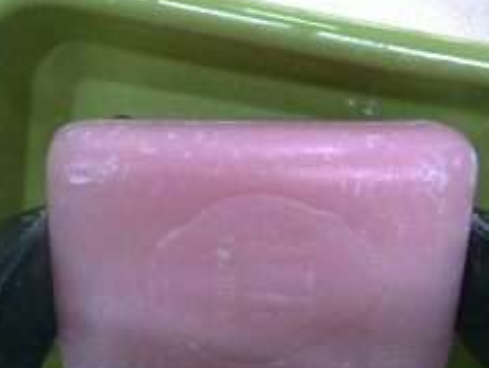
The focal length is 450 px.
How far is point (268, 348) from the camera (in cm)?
7.6
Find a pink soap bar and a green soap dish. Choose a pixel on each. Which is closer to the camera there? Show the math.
Pink soap bar: pixel (259, 239), depth ≈ 7.0 cm
Green soap dish: pixel (72, 44), depth ≈ 9.3 cm
Comparison: 7.0 < 9.3
Closer: pink soap bar
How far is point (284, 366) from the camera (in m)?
0.08
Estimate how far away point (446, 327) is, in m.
0.08
